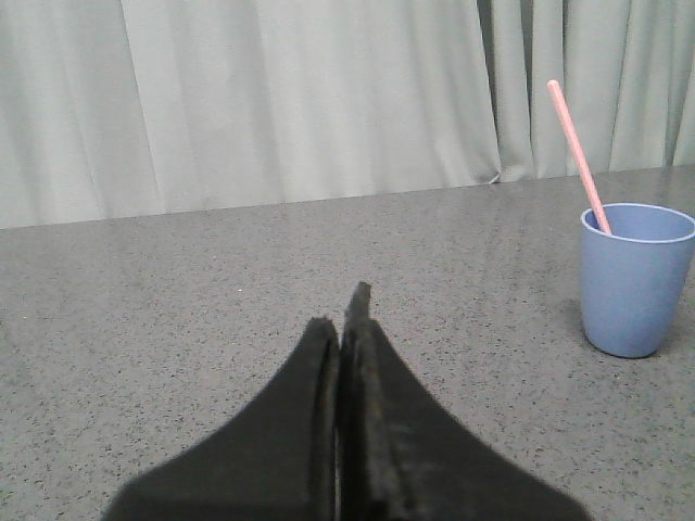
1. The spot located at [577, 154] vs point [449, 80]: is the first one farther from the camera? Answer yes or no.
no
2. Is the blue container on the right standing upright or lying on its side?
The blue container is standing upright.
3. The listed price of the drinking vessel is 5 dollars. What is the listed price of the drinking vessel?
5 dollars
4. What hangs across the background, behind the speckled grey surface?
A pale curtain
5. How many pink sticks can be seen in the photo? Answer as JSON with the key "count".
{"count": 1}
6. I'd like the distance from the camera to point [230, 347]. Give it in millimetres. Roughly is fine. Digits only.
473
